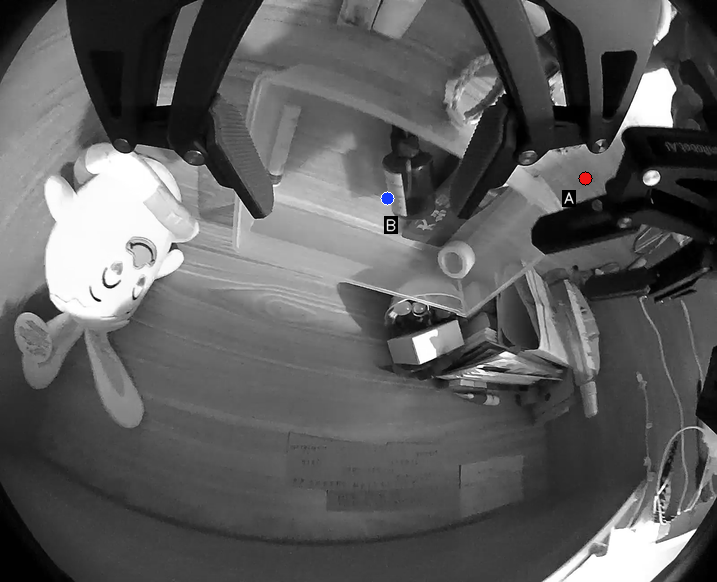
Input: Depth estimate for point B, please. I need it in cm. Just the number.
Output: 27.1
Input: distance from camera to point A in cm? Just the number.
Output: 21.5
